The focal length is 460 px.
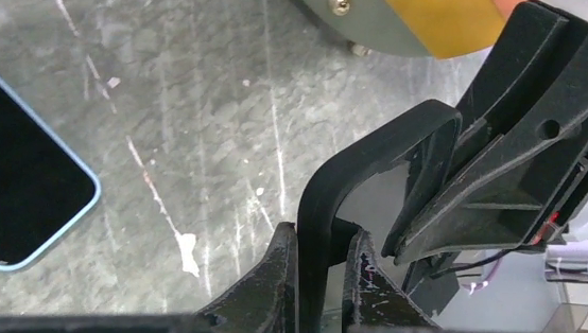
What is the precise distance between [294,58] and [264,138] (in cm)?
9.0

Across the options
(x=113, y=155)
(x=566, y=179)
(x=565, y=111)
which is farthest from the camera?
(x=113, y=155)

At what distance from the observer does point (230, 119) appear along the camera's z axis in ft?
1.295

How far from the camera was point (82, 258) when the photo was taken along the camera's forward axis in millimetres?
308

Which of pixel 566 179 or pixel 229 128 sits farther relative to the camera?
pixel 229 128

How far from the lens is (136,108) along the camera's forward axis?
344 mm

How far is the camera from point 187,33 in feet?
1.238

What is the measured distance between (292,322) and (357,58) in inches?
18.45

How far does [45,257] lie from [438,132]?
25.4cm

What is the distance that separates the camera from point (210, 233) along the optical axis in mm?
370

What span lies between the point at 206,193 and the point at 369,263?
277 mm

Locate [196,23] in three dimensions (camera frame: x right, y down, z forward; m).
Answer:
(-0.076, -0.114, 0.384)

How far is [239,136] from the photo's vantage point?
1.305 ft

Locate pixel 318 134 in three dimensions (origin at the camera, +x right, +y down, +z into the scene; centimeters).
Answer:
(2.6, -3.2, 46.1)

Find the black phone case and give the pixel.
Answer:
[326,175]

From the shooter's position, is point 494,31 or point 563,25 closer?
point 563,25

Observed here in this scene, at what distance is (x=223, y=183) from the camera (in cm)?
38.3

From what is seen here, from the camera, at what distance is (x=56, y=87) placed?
1.022 ft
